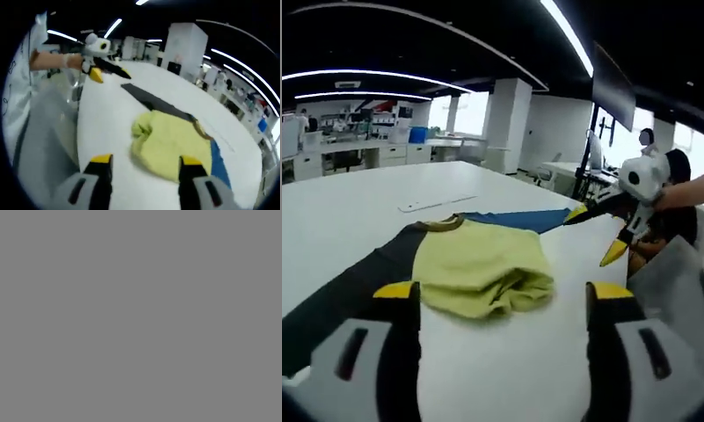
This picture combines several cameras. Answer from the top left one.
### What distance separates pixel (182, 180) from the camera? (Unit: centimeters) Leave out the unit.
6.6

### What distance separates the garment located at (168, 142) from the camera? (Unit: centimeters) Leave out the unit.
27.3

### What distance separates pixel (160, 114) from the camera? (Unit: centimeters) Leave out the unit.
37.7

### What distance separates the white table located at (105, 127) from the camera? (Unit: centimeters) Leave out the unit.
27.9

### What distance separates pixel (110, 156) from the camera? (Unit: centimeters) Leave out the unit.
9.5

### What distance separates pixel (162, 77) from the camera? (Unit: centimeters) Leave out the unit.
91.3

